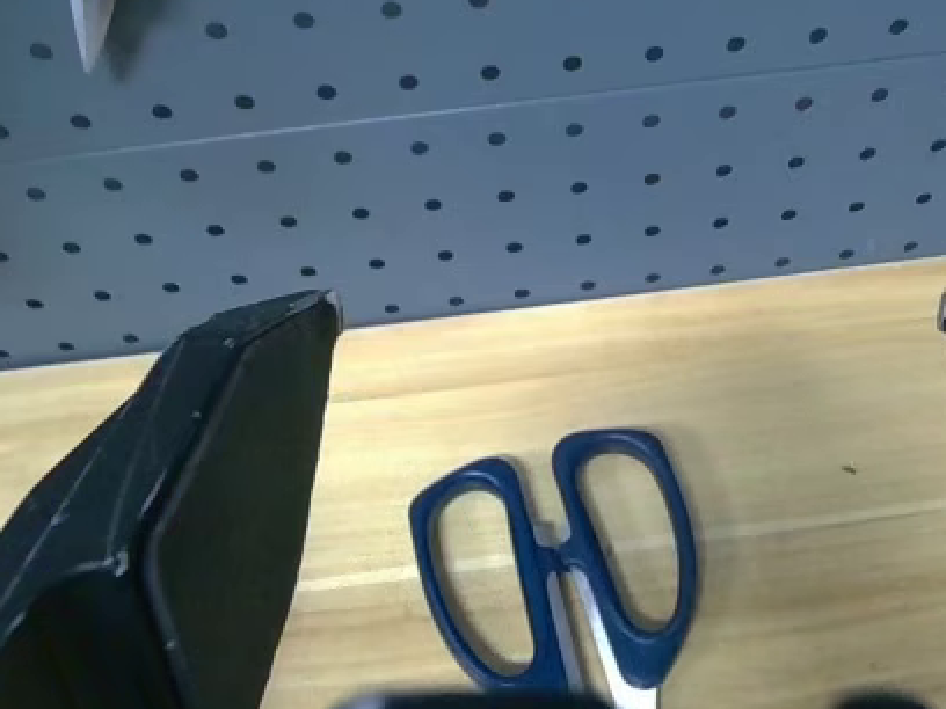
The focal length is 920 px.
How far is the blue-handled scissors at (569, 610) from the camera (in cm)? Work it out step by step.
Real span ≈ 7.2 cm
Edge pixels: (448, 644), (696, 575)
Span in the image = √((696 − 448)² + (644 − 575)²) = 257 px
Depth = focal length × real span ÷ span in the image = 920 × 7.2 ÷ 257 = 25.8 cm
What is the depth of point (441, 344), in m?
0.328
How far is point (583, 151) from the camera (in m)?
0.293
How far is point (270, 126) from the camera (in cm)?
27.0
